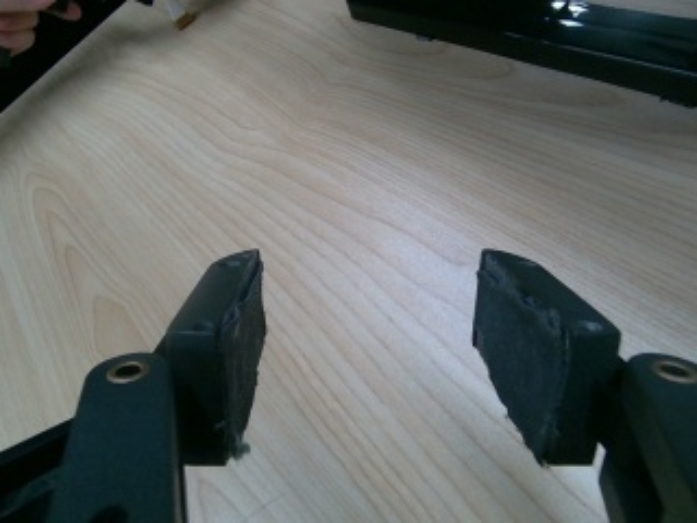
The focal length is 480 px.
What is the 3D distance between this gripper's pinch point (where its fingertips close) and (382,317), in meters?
0.07

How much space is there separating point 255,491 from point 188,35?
1.142 feet

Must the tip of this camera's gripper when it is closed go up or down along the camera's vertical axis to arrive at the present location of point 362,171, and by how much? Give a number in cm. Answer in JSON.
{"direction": "up", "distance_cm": 5.0}

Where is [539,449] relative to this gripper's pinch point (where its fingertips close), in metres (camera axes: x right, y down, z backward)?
(0.027, 0.025, 0.034)

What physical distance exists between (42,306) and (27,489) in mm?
249

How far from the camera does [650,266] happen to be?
15.8cm

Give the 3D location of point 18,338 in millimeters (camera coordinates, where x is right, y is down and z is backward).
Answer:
(-188, 44, -262)

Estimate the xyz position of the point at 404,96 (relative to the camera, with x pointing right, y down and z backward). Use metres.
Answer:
(0.028, -0.084, -0.243)

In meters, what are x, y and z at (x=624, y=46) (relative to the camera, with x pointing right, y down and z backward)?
(0.111, -0.086, -0.193)

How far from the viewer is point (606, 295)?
6.23 inches

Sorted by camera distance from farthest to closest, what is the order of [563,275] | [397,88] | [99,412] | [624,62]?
[397,88] → [624,62] → [563,275] → [99,412]

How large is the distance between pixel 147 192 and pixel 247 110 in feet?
0.26

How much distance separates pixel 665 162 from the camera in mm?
174

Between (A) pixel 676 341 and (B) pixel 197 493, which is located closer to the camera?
(A) pixel 676 341

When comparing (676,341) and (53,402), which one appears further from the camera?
(53,402)

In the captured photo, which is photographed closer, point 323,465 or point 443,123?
point 323,465

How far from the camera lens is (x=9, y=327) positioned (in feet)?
0.89

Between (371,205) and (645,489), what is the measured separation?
164mm

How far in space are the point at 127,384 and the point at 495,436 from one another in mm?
120

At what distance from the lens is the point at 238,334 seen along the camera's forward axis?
7.8 cm

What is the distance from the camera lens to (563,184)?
18.5 cm

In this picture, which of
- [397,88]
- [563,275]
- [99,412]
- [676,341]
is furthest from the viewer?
[397,88]

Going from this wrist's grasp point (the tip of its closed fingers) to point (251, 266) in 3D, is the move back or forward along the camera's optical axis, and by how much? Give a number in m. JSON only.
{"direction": "back", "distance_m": 0.018}

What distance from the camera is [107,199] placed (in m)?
0.30

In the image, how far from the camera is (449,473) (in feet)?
0.49

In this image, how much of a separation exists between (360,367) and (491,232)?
0.07m

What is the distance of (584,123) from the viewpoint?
19.5 centimetres
